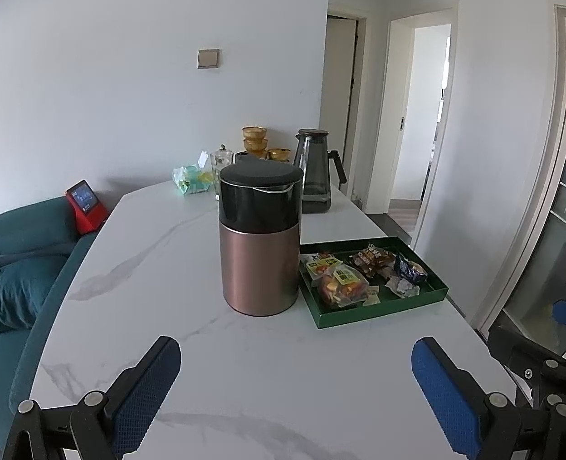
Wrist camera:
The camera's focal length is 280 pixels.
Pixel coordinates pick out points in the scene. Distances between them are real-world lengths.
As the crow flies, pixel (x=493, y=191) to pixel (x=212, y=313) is 1.52 m.
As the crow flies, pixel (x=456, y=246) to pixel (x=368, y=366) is 1.50 m.
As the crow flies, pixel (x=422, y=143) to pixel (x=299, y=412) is 2.95 m.
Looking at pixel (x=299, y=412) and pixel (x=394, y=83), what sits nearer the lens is pixel (x=299, y=412).
